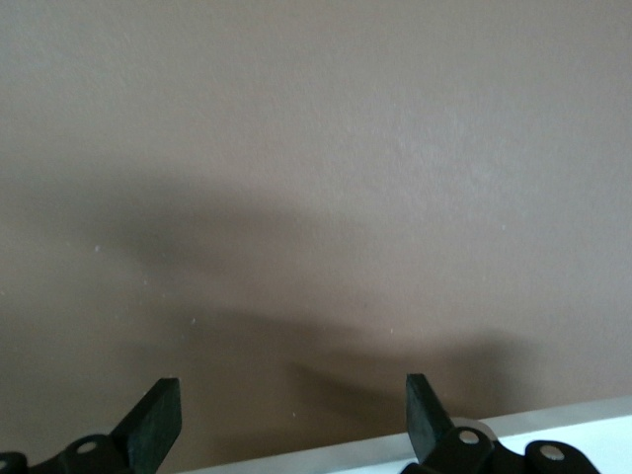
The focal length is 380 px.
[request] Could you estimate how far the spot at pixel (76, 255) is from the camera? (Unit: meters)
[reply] 0.204
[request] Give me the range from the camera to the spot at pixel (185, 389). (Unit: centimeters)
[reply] 21.7
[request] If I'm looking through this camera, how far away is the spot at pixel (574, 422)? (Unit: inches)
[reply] 5.9
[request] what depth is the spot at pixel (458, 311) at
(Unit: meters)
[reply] 0.213
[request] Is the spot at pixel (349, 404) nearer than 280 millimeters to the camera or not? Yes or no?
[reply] yes
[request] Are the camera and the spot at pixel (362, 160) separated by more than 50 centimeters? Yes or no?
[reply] no
